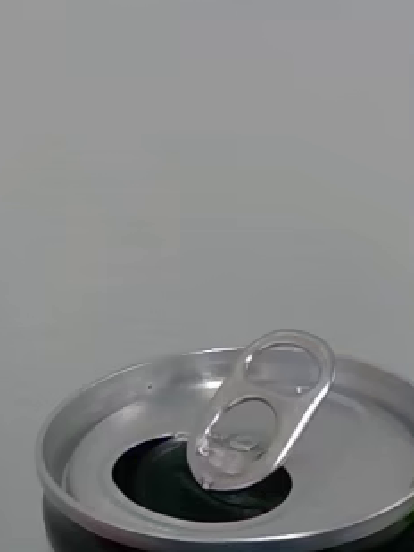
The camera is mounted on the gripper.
point 368,20–point 6,288 distance (metres) = 0.110
point 6,288 z-depth (metres) = 0.167
distance from camera to point 354,297 (metres) = 0.198
estimated depth of point 368,47 (metres) = 0.182
camera range to point 268,315 (metres) = 0.191
distance from point 354,297 to point 24,249 (metres) = 0.090
